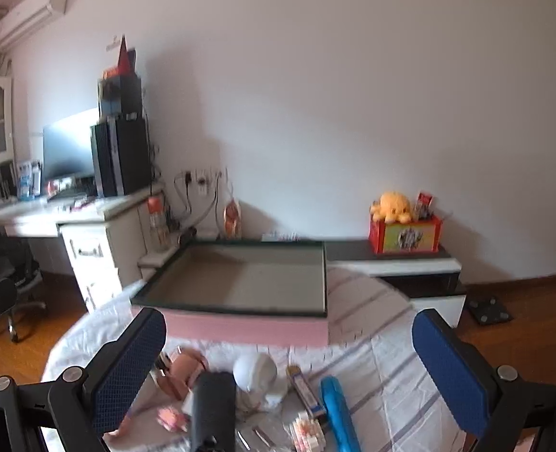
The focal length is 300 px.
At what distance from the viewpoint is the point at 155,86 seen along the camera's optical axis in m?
1.38

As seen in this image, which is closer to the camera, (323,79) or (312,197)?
(323,79)

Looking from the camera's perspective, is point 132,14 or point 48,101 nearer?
point 132,14

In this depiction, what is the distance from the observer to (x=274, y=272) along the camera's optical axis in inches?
22.10

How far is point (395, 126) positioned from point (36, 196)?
7.773 ft

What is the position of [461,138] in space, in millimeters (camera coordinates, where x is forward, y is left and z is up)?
(1305, -973, 467)

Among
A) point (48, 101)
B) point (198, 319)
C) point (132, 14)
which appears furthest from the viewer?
point (48, 101)

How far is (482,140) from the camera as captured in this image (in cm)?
128.5

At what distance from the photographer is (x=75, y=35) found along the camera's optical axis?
1.31m

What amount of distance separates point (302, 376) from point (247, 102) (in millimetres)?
1344

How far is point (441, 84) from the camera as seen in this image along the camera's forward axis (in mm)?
1234

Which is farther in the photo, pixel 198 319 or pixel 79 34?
pixel 79 34

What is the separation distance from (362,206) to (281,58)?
33.89 inches

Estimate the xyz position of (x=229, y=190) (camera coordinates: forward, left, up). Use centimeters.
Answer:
(152.5, 25.4, 18.7)

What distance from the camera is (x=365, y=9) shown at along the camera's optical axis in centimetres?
116.1

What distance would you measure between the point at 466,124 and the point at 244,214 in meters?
1.30

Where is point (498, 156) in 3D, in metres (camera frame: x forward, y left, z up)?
(1.295, -1.242, 0.399)

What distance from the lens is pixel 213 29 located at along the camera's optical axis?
49.97 inches

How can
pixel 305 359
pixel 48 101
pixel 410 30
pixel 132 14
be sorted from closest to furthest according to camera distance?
pixel 305 359 → pixel 410 30 → pixel 132 14 → pixel 48 101

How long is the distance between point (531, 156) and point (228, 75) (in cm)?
180.9

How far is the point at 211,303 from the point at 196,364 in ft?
0.54

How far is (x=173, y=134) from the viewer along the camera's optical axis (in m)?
1.46

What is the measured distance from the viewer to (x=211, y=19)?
1.25 metres
